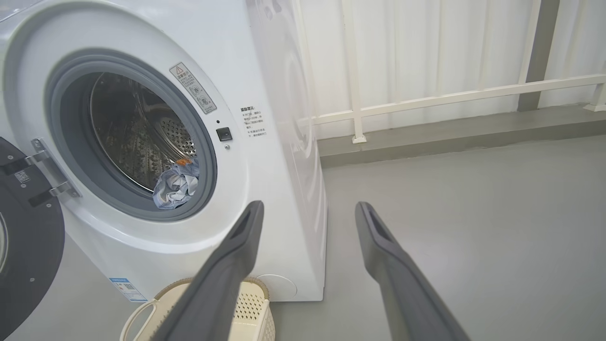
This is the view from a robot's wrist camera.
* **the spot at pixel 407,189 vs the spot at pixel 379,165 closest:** The spot at pixel 407,189
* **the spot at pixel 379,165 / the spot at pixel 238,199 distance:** 89.2 centimeters
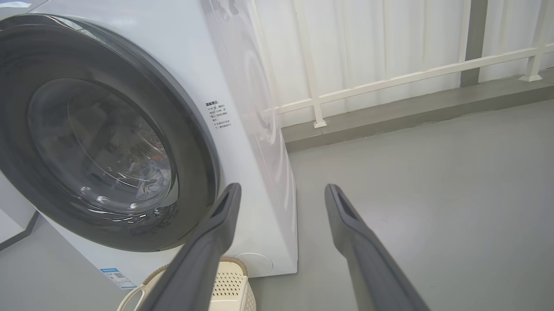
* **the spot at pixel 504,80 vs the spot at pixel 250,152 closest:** The spot at pixel 250,152
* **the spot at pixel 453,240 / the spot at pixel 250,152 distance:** 59.5 centimeters
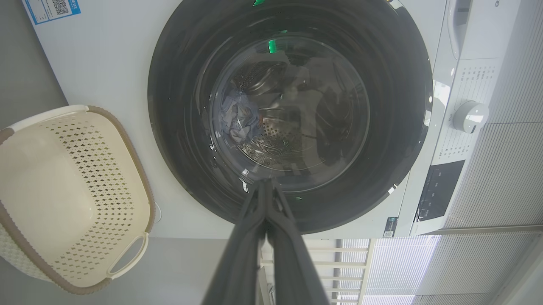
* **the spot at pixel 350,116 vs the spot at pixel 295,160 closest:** The spot at pixel 350,116
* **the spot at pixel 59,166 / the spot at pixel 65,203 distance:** 7.9 centimeters
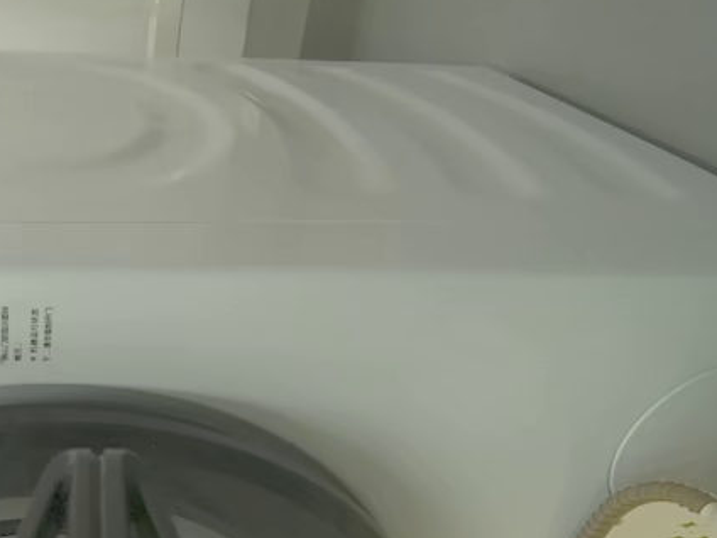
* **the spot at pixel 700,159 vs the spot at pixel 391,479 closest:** The spot at pixel 391,479
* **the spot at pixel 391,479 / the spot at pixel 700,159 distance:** 34.3 centimeters
